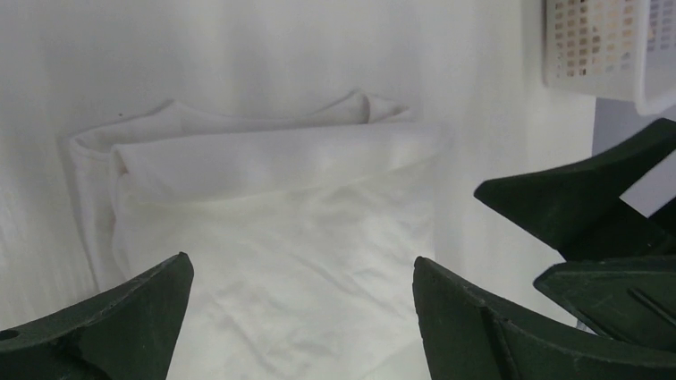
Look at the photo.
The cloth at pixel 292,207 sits 14 cm from the gripper's fingertips.
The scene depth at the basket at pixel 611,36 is 38 cm.
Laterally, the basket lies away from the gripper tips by 31 cm right.
